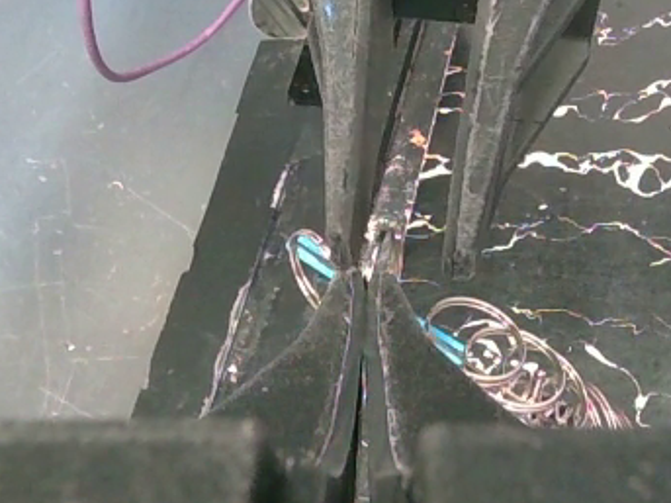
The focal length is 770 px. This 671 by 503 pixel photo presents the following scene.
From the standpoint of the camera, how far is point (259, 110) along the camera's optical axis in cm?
55.9

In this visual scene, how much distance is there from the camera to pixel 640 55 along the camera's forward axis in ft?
1.464

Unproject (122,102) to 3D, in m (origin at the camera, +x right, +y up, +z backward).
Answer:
(-0.174, 0.122, -0.628)

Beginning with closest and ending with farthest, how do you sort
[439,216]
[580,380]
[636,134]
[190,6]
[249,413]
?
1. [249,413]
2. [580,380]
3. [636,134]
4. [439,216]
5. [190,6]

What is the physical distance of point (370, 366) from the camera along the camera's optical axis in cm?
9.9

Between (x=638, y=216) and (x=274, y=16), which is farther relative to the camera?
(x=274, y=16)

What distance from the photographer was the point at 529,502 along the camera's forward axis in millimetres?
32

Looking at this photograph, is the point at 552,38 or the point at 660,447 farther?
the point at 552,38

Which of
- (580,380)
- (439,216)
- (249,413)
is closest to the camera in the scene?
(249,413)

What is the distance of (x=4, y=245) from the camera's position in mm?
624

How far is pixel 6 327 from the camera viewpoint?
587 mm

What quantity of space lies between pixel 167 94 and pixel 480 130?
50.3cm

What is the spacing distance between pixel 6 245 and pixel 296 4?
29.8 centimetres

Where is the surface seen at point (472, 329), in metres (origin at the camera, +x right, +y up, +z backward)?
(0.077, -0.043, -0.431)

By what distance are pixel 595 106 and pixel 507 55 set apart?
0.335 metres

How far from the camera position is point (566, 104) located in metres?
0.455

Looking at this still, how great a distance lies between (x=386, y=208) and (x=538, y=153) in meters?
0.100

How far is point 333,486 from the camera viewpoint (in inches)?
1.74

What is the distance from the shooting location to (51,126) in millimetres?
656

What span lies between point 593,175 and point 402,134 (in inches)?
5.09

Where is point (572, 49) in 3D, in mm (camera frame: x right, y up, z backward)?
(57, 48, -178)

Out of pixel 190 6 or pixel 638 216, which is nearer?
pixel 638 216
